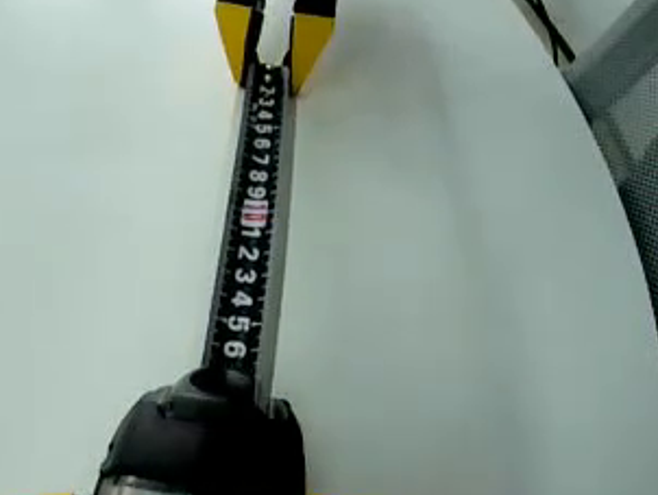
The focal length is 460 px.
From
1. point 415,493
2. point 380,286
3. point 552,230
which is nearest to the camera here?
point 415,493

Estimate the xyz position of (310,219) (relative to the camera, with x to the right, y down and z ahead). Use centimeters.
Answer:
(-0.8, -1.3, 21.5)

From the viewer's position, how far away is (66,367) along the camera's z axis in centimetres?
15.8

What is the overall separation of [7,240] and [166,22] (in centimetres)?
19.8

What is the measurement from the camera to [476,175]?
0.25 meters

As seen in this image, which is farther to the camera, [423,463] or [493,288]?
[493,288]

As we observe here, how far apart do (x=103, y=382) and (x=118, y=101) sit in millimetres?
166

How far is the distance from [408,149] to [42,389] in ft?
0.71

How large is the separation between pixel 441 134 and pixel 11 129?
254mm

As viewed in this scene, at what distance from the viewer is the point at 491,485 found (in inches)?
6.57

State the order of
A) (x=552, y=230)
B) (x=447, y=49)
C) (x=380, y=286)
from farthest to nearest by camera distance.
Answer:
(x=447, y=49)
(x=552, y=230)
(x=380, y=286)

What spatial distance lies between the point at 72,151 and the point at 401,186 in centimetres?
17.4

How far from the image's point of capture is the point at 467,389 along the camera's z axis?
186 millimetres

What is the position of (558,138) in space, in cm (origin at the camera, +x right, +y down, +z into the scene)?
(16.4, -7.6, 28.7)

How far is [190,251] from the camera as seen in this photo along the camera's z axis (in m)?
0.20

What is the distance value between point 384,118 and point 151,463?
0.23 m

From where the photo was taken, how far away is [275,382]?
0.17 metres

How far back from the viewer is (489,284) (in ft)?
0.70

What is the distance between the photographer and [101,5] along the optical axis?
11.86 inches

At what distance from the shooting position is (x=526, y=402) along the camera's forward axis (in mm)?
188

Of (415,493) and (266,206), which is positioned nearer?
(415,493)

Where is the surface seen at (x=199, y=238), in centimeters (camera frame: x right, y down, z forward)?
(-5.7, -0.4, 20.0)

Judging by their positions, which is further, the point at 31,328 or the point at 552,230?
the point at 552,230
